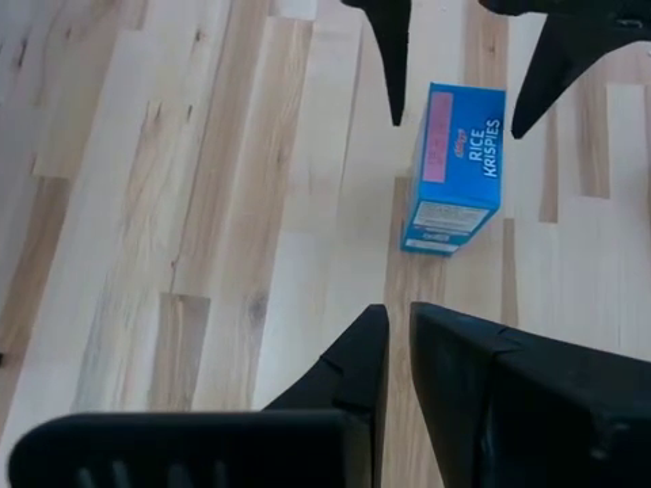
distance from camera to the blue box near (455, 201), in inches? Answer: 9.2 inches.
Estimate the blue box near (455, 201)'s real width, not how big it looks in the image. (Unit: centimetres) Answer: 4.6 centimetres.
